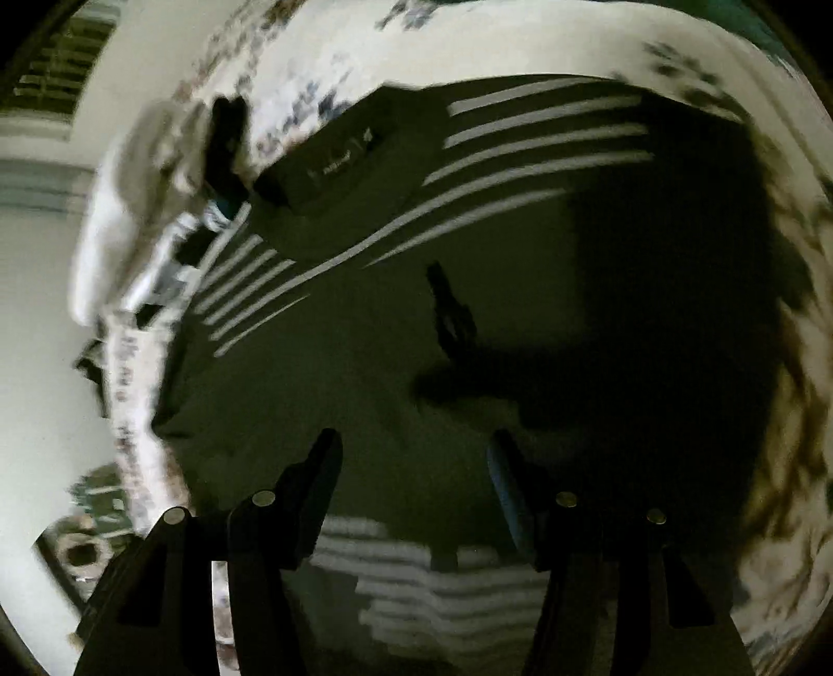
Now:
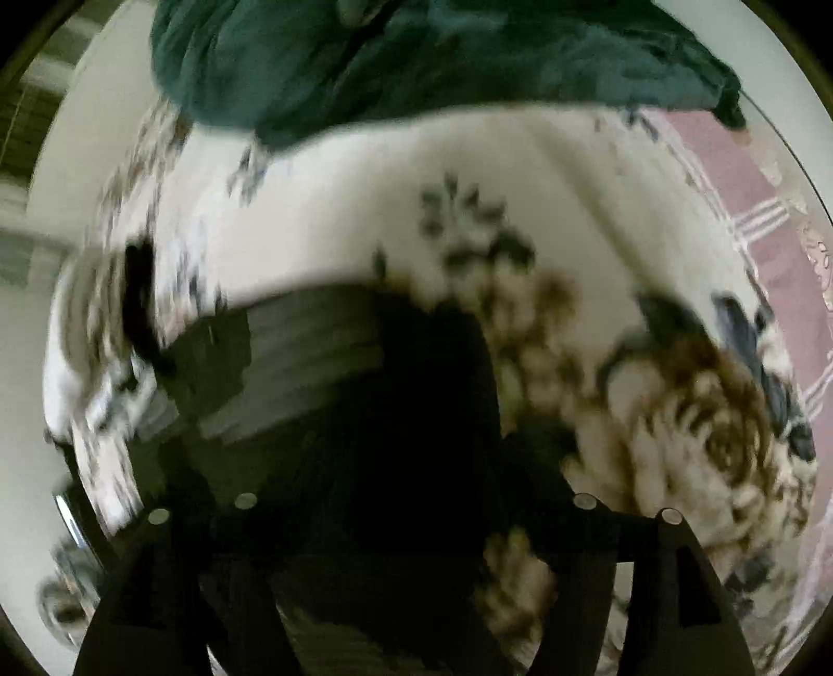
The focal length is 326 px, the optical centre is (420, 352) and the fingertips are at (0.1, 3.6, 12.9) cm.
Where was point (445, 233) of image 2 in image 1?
[681, 77]
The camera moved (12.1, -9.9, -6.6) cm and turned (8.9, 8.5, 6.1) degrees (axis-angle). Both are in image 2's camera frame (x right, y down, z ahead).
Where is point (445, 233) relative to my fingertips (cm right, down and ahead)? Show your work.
Match in image 1: (681, 77)
Lens distortion: too large to triangulate
Estimated depth ≈ 21.7 cm
Right of the camera ≈ 1.8 cm
Down from the camera ≈ -8.3 cm
From the fingertips = (right, down, depth) - fingertips = (1.8, -8.3, 21.7) - (0.1, 3.6, 12.9) = (1.7, -11.9, 8.8) cm
Between the fingers? no
